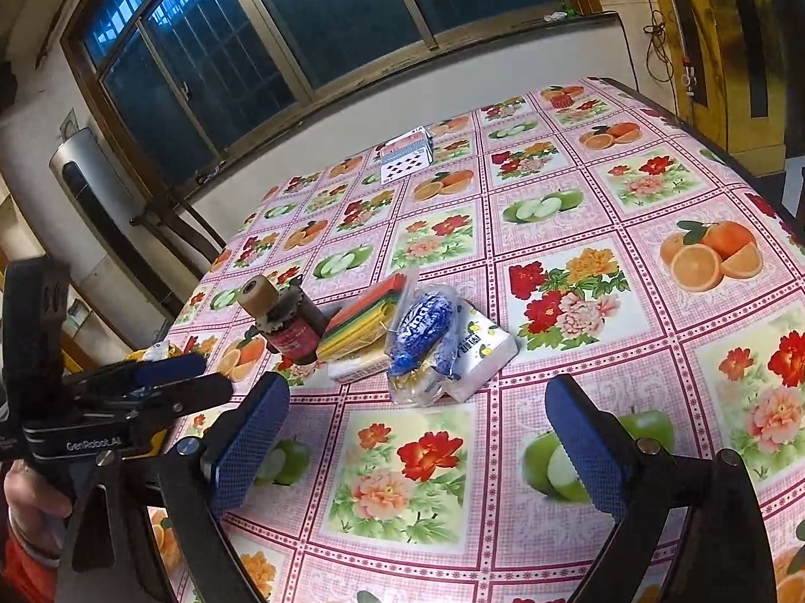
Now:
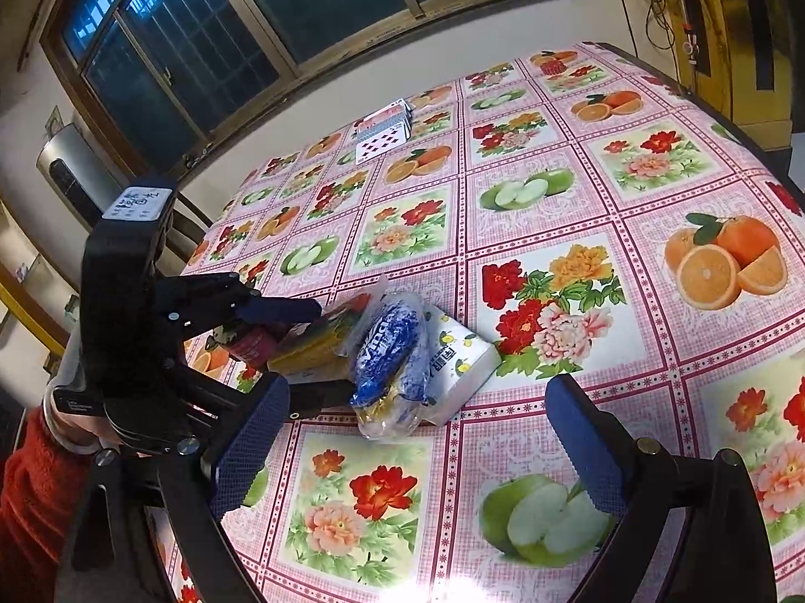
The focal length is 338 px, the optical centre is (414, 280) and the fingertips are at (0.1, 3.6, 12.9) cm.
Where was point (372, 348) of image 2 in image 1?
[412, 326]
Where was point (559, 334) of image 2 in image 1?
[577, 316]
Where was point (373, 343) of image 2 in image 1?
[414, 323]
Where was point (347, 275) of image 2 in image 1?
[384, 277]
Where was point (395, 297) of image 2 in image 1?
[433, 289]
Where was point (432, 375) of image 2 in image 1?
[459, 355]
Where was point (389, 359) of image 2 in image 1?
[425, 338]
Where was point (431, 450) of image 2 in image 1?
[474, 413]
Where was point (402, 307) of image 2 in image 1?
[440, 297]
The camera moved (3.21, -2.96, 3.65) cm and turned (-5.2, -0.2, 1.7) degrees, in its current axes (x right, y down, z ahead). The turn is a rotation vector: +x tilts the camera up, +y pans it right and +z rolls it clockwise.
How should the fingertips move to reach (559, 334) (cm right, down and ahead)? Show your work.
Match in image 1: (577, 316)
Lens distortion: small
Without the rotation = (577, 316) rotated by (5.2, 0.2, -1.7) degrees = (578, 280)
Parallax in y = 280 - 334 = -54 px
Pixels from centre = 280 - 280 = 0 px
Depth = (focal length * move down - pixels from centre * move ahead) / parallax = (338 * (-2.96) - 0 * 3.65) / (-54) = (-1000.48 - 0) / (-54) = -1000.48 / (-54) = 18.5 cm
Right of the camera ~ 8.6 cm
Down from the camera ~ 3.2 cm
From the fingertips = (right, down, depth) - fingertips = (8.6, 3.2, 18.5) - (0.1, 3.6, 12.9) = (8.5, -0.4, 5.6) cm
Between the fingers? no
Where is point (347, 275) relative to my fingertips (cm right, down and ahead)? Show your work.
Match in image 1: (384, 277)
Lens distortion: small
Without the rotation = (384, 277) rotated by (5.2, 0.2, -1.7) degrees = (385, 247)
Parallax in x = 385 - 347 = 38 px
Pixels from centre = 385 - 414 = -29 px
Depth = (focal length * move right - pixels from centre * move ahead) / parallax = (338 * 3.21 - (-29) * 3.65) / 38 = (1084.98 - (-105.85)) / 38 = 1190.83 / 38 = 31.3 cm
Right of the camera = (x - centre x) * depth / focal length = (347 - 414) * 31.3 / 338 = -6.2 cm
Down from the camera = (y - centre y) * depth / focal length = (275 - 280) * 31.3 / 338 = -0.5 cm
From the fingertips = (right, down, depth) - fingertips = (-6.2, -0.5, 31.3) - (0.1, 3.6, 12.9) = (-6.3, -4.1, 18.4) cm
Between the fingers? no
